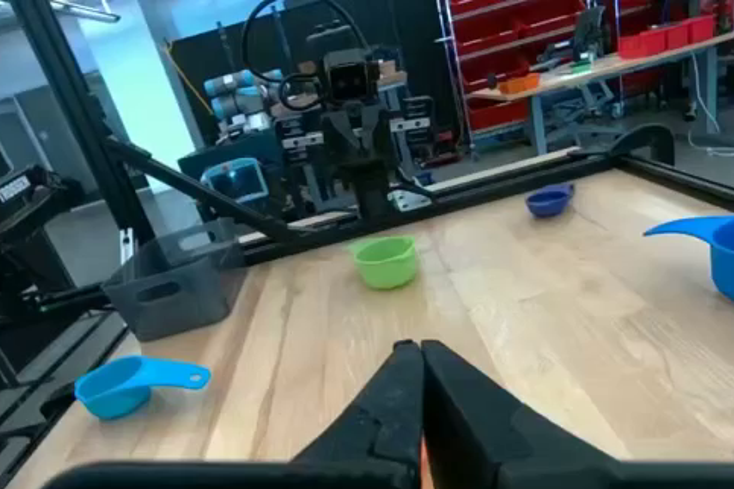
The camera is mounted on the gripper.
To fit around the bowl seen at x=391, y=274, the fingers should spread 5.9 centimeters.
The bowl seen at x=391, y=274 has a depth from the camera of 48.7 centimeters.
